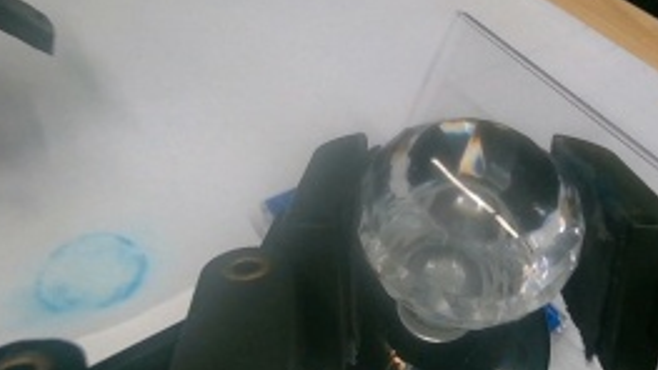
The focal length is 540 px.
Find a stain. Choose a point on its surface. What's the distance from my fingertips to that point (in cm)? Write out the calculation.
Where the fingertips would meet: at (456, 206), depth ≈ 11.2 cm
Stain: at (93, 271), depth ≈ 26.0 cm
Forward = object depth - fingertip depth = 26.0 - 11.2 = 14.8 cm
Right of the fingertips ≈ -16.3 cm
Down from the fingertips ≈ 4.2 cm
Straight-line distance = √(forward² + right² + down²) = √(14.8² + (-16.3)² + 4.2²) = 22.4 cm
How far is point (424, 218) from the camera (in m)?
0.080
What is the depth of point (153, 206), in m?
0.290
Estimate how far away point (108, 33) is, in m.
0.392
